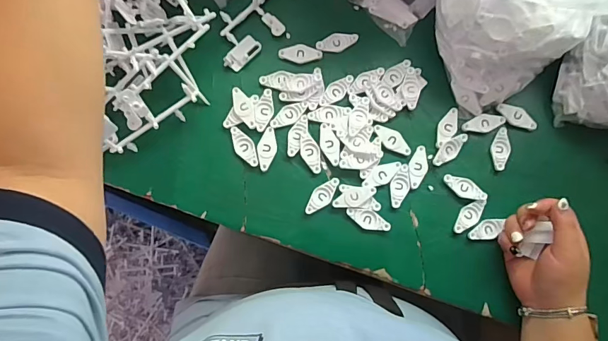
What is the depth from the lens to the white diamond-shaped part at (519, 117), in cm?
50.7
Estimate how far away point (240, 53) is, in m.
0.502
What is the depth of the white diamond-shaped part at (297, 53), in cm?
50.9
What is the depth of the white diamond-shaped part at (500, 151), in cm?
50.5
